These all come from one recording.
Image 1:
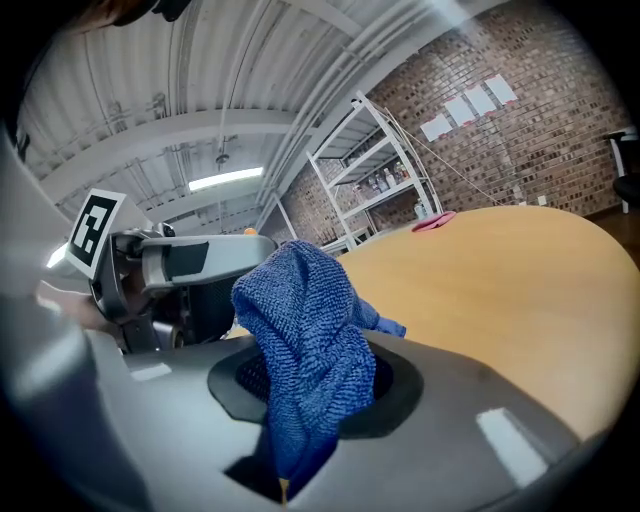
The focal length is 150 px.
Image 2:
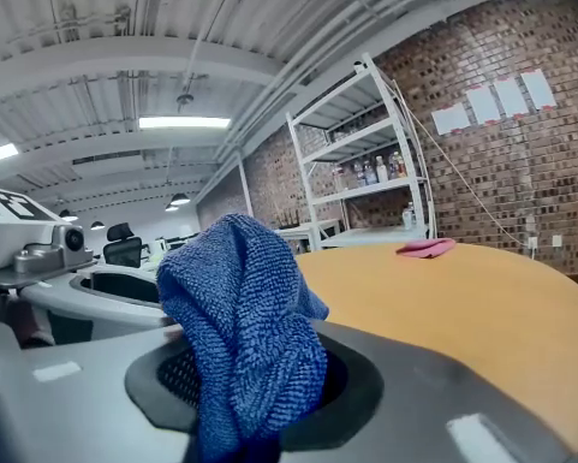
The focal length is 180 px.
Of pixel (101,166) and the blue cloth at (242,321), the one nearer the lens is the blue cloth at (242,321).
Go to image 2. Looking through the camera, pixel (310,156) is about 1.71 m away.
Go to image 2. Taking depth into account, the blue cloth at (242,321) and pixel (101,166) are 4.24 m apart.
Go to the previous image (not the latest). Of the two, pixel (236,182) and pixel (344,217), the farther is pixel (236,182).
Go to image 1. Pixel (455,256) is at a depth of 0.25 m.
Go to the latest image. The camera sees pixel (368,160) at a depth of 1.90 m.
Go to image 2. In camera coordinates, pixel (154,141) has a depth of 2.43 m.
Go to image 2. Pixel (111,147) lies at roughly 1.97 m from the camera.
